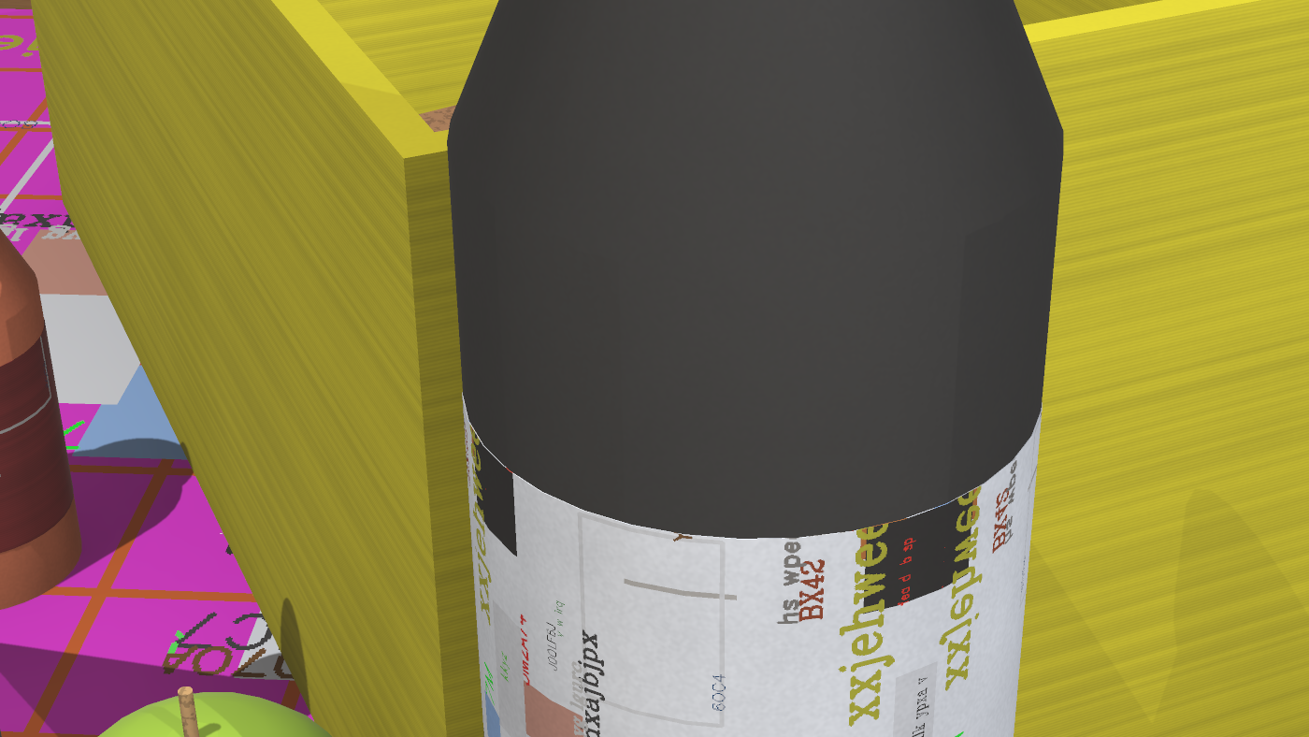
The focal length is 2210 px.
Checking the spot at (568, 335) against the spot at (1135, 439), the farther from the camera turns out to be the spot at (1135, 439).
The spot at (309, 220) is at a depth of 369 millimetres.
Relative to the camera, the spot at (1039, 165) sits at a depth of 257 millimetres.
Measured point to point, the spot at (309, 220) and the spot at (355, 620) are 79 millimetres apart.
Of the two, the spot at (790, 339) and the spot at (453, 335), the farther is the spot at (453, 335).
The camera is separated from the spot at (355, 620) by 404 millimetres.
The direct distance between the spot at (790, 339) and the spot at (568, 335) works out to 26 millimetres.
